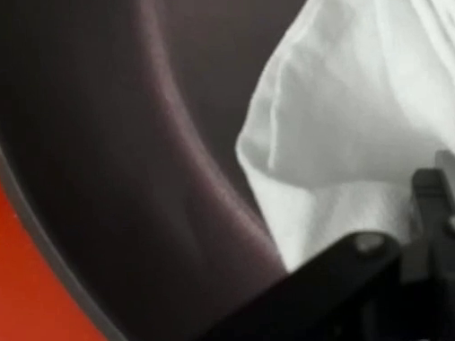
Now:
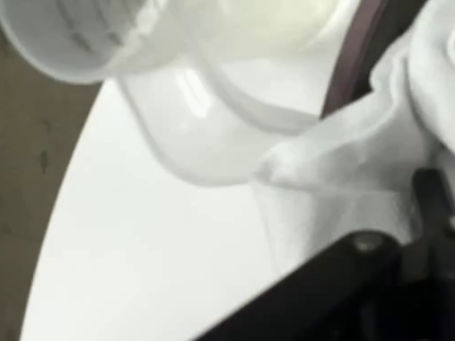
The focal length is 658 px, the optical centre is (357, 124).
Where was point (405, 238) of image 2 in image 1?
moved
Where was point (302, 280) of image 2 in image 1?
on the gripper
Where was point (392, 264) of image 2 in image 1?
on the gripper
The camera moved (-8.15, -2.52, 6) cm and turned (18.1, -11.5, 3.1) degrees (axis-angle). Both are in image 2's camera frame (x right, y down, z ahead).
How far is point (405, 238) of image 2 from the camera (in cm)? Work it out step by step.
Same point in image 1: it moved, so can't triangulate
Estimated depth ≈ 15.9 cm
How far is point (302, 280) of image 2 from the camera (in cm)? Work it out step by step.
Same point in image 1: it moves with the camera, so can't triangulate
Estimated depth ≈ 10.8 cm
